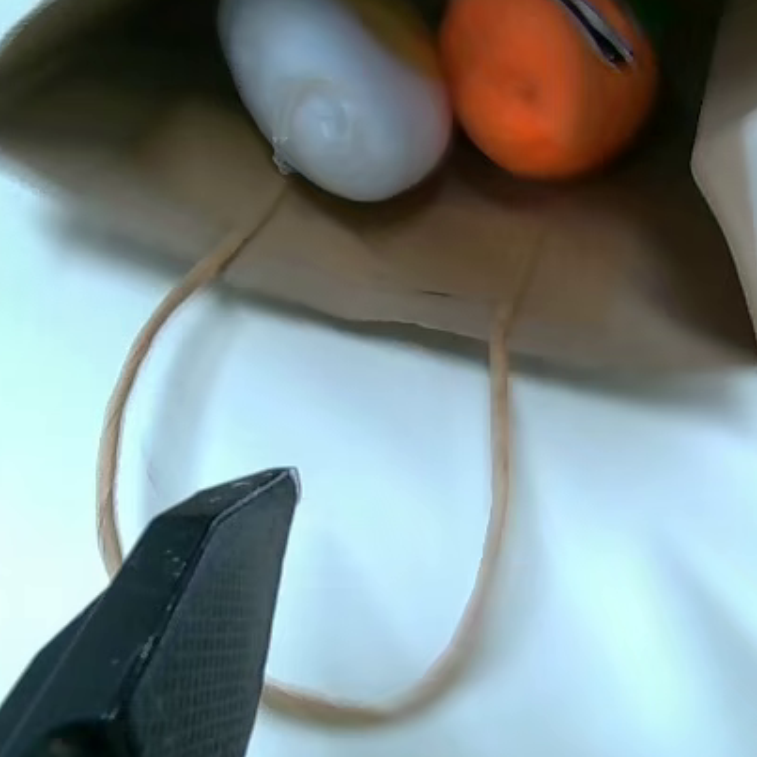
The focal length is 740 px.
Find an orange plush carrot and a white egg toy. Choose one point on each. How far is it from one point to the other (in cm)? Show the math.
Orange plush carrot: pixel (551, 68), depth ≈ 19.0 cm
White egg toy: pixel (335, 68), depth ≈ 18.1 cm
Offset across the image ≈ 5.4 cm
Depth offset = 19.0 − 18.1 = 0.9 cm
Total distance = √(offset across the image² + depth offset²) = √(5.4² + 0.9²) = 5.5 cm
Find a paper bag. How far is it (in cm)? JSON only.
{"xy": [664, 295], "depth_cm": 19.8}
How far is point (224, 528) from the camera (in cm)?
7.7
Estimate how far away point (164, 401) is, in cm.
17.8
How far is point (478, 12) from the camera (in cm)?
19.3
